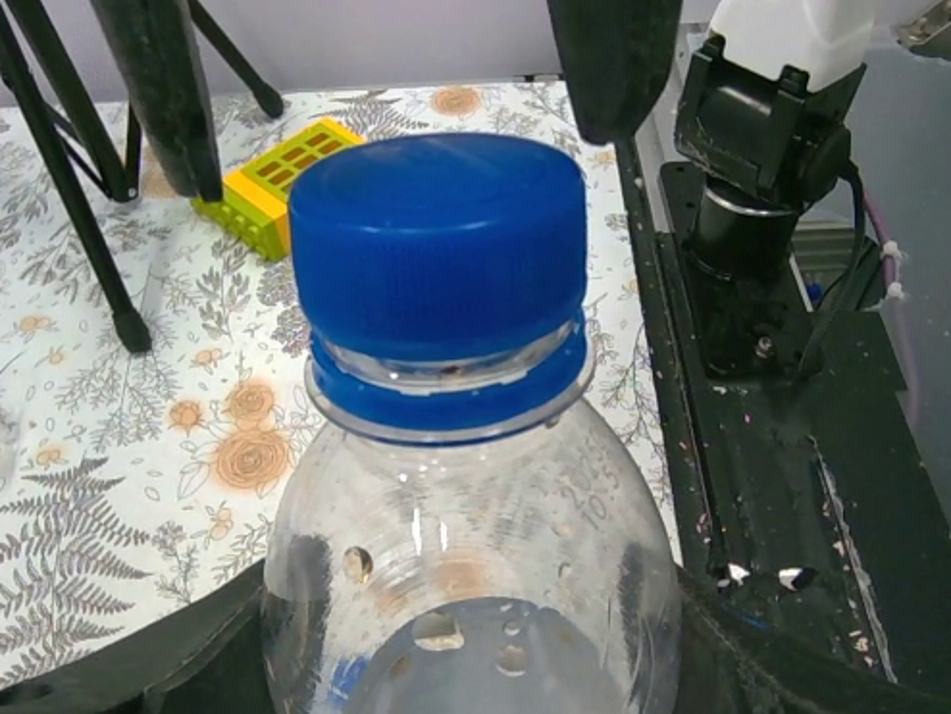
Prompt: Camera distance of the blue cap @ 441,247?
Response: Around 65 millimeters

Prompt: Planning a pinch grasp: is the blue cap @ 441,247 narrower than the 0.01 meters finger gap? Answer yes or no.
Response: No

